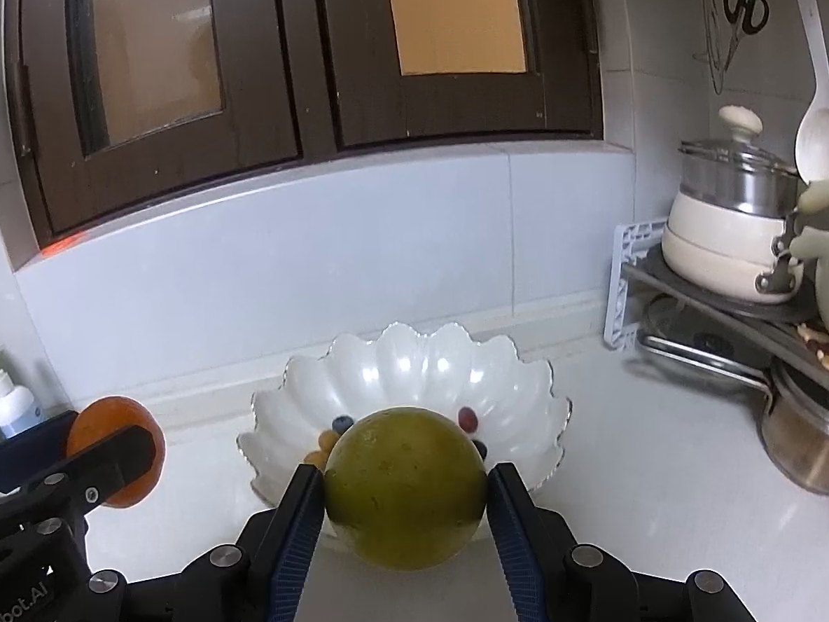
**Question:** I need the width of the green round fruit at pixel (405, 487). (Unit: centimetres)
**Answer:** 4.4 centimetres.

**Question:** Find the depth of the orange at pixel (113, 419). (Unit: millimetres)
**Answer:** 135 millimetres.

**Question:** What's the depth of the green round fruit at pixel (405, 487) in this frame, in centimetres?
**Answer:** 10.5 centimetres.

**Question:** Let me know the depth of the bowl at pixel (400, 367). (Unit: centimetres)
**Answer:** 47.2 centimetres.

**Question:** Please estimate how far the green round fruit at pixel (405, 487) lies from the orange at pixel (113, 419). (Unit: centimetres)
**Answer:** 11.5 centimetres.

